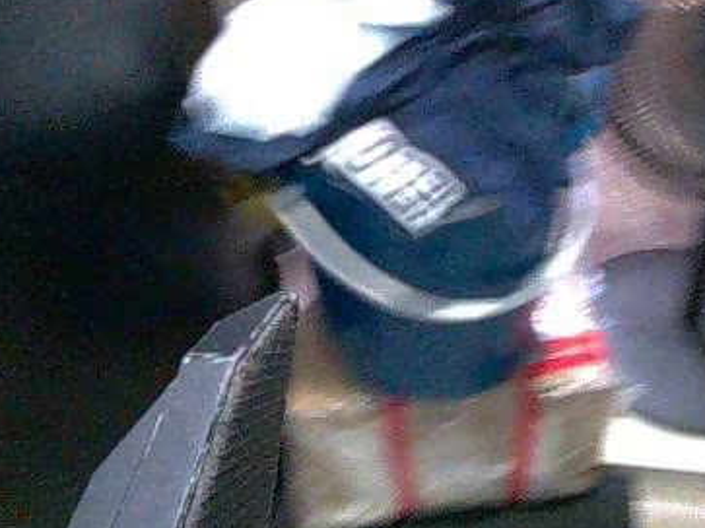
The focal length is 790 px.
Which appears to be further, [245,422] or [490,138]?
[490,138]

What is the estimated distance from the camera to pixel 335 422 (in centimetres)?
76.6

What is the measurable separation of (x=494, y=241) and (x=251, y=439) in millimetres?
480

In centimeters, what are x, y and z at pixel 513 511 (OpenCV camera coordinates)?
(18.2, 27.8, 89.2)

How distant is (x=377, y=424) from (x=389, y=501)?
0.116 metres

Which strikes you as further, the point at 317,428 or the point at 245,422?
the point at 317,428

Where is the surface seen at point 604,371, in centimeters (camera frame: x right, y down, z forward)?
(24.7, 10.6, 76.5)

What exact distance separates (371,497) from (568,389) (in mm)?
235

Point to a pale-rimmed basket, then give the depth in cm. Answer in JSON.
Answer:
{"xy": [422, 294], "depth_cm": 57.9}

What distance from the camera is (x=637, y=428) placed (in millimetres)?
928

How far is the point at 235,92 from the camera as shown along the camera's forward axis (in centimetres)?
57.1

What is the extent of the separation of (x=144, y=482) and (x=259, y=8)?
21.47 inches

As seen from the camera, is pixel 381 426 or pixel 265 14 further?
pixel 381 426

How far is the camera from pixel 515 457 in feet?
2.639

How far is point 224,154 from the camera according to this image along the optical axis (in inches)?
22.47

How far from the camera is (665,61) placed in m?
0.731

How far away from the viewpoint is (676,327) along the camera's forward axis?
100.8cm

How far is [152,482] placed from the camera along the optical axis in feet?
0.255
